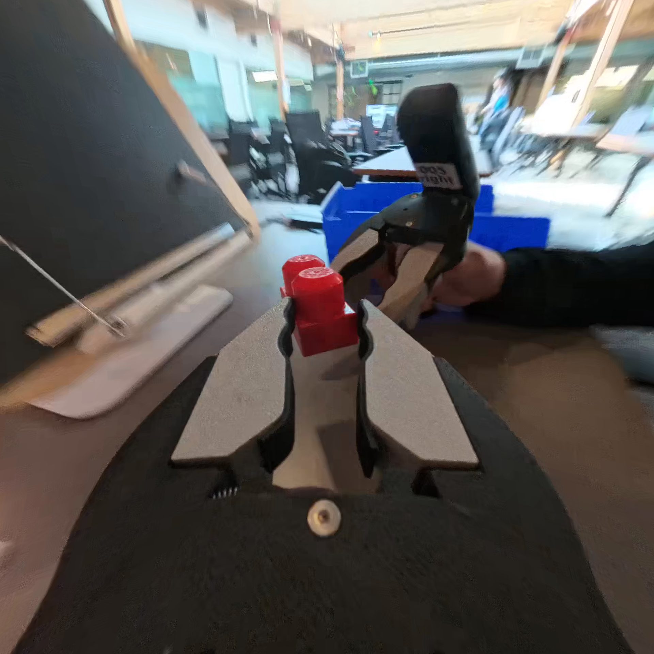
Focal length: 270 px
Distance of the surface at (59,491) from the lens? -> 18.9 centimetres.
What's the camera's distance to the red two-stud toy brick @ (320,311)? -> 13.6 centimetres.
In this picture, how far from the camera is the blue bin @ (502,226)? -> 33.7 centimetres.
Between the surface at (20,10) and the surface at (580,26), which is further from where the shot was taken? -> The surface at (580,26).
Estimate the distance that separates the red two-stud toy brick @ (320,311) and the blue bin @ (502,226). -> 31.9 centimetres.
Which lies at the greater depth: the surface at (51,415) or the surface at (33,119)? -> The surface at (51,415).
